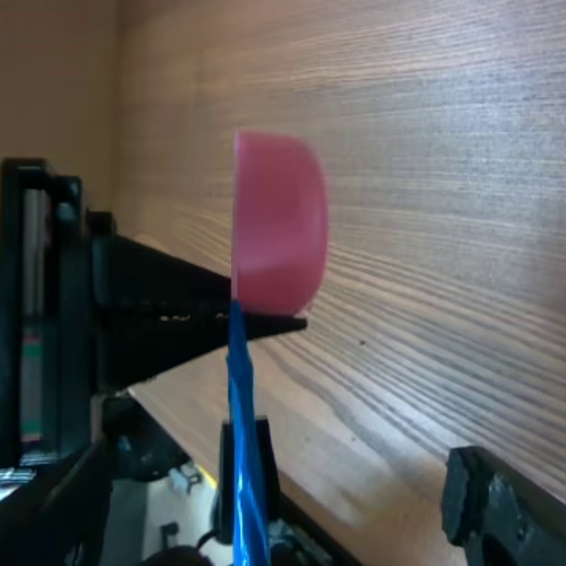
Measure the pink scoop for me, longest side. The span of the pink scoop along its longest direction is 6.1 cm.
